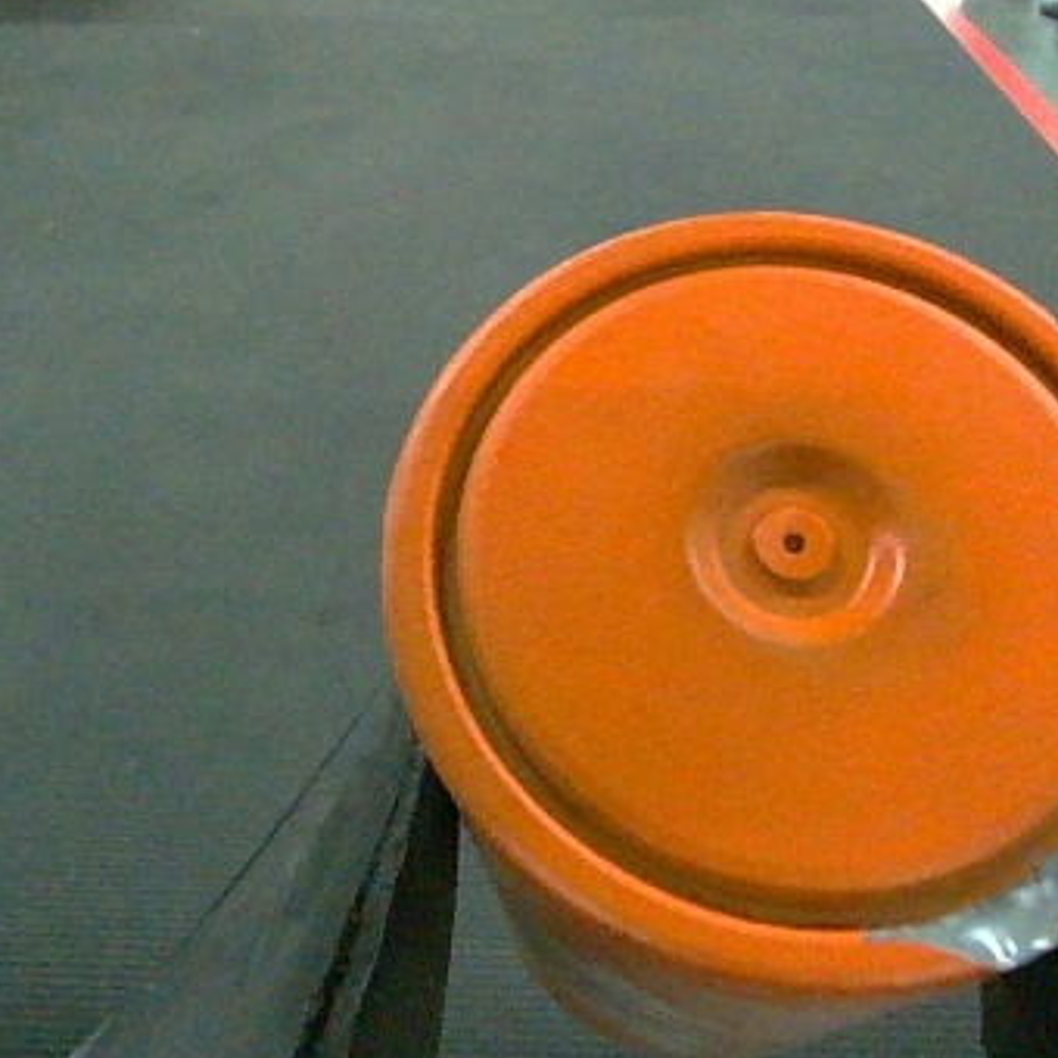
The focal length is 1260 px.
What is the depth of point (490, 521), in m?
0.07
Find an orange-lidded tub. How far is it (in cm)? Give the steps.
Location: (785, 636)
Endpoints: (661, 227), (934, 989)
Size in pixels = sqrt((934 - 661)**2 + (989 - 227)**2) = 809 px
True size ~ 4.3 cm
Distance from the camera = focal length * true size / size in pixels = 1260 * 4.3 / 809 = 6.7 cm
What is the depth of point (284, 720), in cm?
39.2
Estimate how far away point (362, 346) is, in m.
0.60
